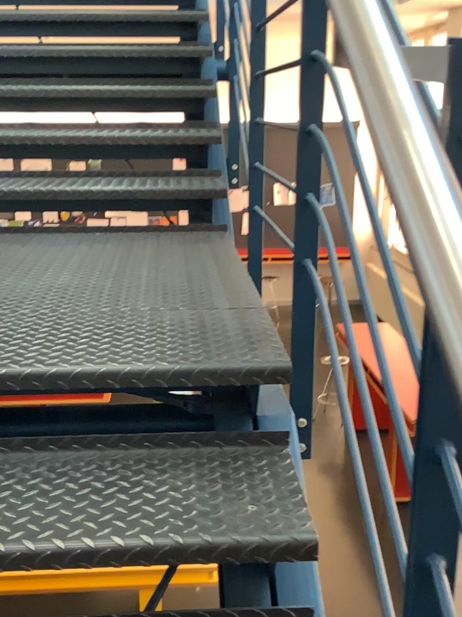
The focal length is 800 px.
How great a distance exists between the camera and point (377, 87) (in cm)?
59

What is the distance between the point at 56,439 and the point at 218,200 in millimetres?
1727

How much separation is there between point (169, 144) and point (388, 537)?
2.46 m

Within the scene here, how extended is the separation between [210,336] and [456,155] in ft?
2.86

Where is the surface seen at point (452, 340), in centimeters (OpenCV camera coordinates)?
(12, 2, 45)

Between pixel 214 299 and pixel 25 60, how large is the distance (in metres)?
2.23

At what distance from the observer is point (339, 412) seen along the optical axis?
1.38 metres

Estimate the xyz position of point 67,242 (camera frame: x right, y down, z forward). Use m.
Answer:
(-0.54, -0.22, 2.63)

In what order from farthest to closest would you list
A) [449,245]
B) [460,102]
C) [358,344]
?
[358,344]
[460,102]
[449,245]

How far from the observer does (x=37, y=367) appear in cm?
143

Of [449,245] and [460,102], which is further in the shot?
[460,102]

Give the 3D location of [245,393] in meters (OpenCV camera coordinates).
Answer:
(0.03, 0.17, 1.60)

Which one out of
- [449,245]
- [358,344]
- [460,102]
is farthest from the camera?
[358,344]

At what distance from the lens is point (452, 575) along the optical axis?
85 cm

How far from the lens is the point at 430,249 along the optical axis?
19.2 inches

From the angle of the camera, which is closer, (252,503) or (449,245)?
(449,245)

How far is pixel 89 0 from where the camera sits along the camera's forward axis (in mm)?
4116

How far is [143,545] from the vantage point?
3.81ft

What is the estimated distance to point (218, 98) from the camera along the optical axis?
133 inches

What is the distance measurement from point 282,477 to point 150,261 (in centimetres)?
111

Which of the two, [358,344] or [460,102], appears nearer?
[460,102]

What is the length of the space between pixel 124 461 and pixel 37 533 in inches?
10.4

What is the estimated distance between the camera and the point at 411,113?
0.56 m
